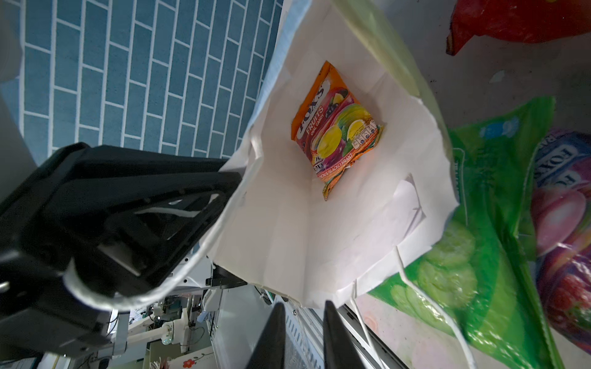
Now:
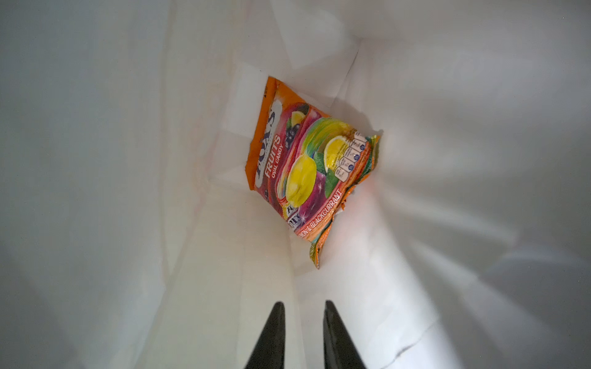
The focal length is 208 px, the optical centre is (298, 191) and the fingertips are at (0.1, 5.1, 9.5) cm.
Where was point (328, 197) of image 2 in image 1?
[343, 156]
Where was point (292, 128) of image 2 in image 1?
[333, 105]
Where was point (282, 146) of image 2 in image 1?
[323, 115]
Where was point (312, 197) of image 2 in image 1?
[334, 154]
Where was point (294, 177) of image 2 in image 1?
[325, 138]
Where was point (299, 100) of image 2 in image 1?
[343, 85]
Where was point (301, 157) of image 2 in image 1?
[334, 126]
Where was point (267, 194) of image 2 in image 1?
[304, 145]
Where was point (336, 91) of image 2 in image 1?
[368, 89]
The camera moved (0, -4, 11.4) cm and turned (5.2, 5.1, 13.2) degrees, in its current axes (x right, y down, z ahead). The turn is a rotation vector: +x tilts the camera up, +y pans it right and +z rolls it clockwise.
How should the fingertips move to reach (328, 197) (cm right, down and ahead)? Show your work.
Match in image 1: (343, 156)
Lens distortion: small, but non-square pixels can throw off triangulation
Depth ~ 18.0 cm
Right of the camera = (x - centre x) * depth / focal length = (328 - 298) * 18.0 / 208 = 2.6 cm
Down from the camera = (y - centre y) * depth / focal length = (197 - 191) * 18.0 / 208 = 0.5 cm
From the fingertips = (right, down, depth) - fingertips = (2.6, 0.5, 18.0) - (0.1, 5.1, 9.5) = (2.5, -4.6, 8.5) cm
Would the fingertips close on that exact spot? no
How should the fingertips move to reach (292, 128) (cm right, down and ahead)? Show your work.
Match in image 1: (333, 105)
Lens distortion: small
With the camera's turn undone = (333, 105) rotated by (-5.2, -5.1, -13.2) degrees = (296, 123)
Shift in y = 123 - 128 = -5 px, too small to triangulate
Depth ~ 20.7 cm
Right of the camera ~ -0.6 cm
Down from the camera ~ -5.8 cm
From the fingertips = (right, down, depth) - fingertips = (-0.6, -5.8, 20.7) - (0.1, 5.1, 9.5) = (-0.7, -10.9, 11.2) cm
Would the fingertips close on that exact spot? no
